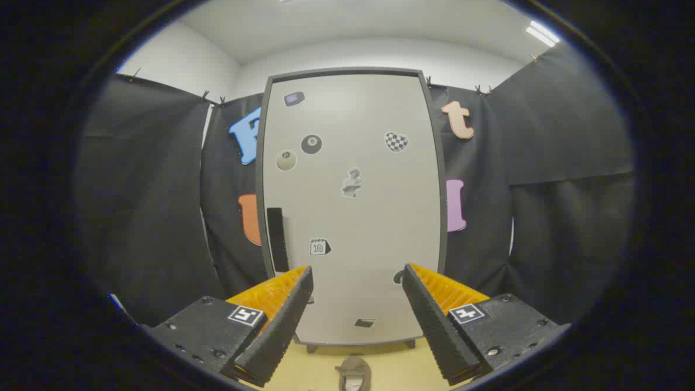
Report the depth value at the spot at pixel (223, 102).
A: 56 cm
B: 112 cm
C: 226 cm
B
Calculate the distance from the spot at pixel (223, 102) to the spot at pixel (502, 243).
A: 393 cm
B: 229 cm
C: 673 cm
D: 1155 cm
B
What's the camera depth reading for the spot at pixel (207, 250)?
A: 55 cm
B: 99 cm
B
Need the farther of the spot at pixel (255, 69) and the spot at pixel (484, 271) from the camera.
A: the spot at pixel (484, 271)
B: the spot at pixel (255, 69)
B
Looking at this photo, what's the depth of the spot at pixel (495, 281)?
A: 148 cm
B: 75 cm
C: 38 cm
B
